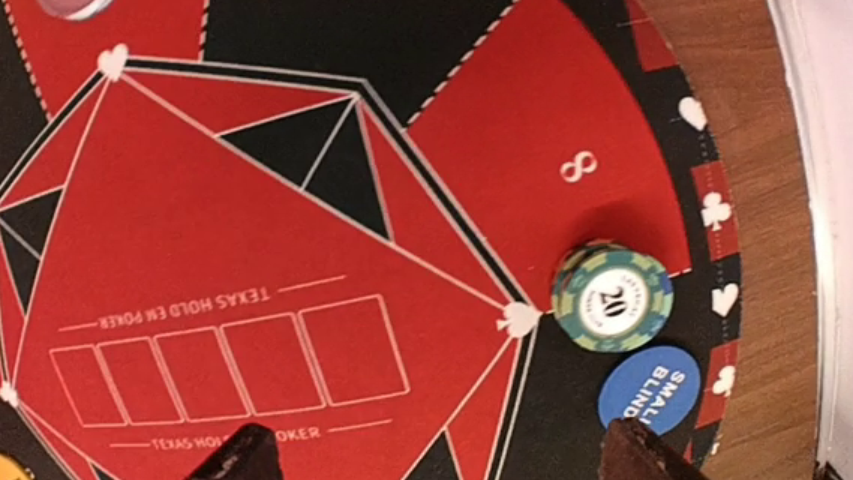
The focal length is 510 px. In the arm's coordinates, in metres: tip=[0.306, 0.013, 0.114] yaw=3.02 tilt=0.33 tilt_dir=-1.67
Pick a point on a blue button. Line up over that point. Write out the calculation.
Blue button: at (654, 389)
Spot straight below the gripper: (441, 297)
Error right in the image ≈ 0.092 m
Error up in the image ≈ -0.047 m
Image right, in the arm's axes = (cos(yaw), sin(yaw)) = (cos(3.02), sin(3.02)) = (-0.993, 0.121)
Image up, in the arm's axes = (-sin(yaw), cos(yaw)) = (-0.121, -0.993)
Move = error right · image right + error up · image up = 0.092 · (-0.993, 0.121) + (-0.047) · (-0.121, -0.993) = (-0.086, 0.058) m
New position = tip + move = (0.306, 0.013) + (-0.086, 0.058) = (0.220, 0.071) m
Distance to move = √((-0.086)² + 0.058²) = 0.104 m
Lined up to begin with (within 0.02 m)? 0.104 ≥ 0.02, so no
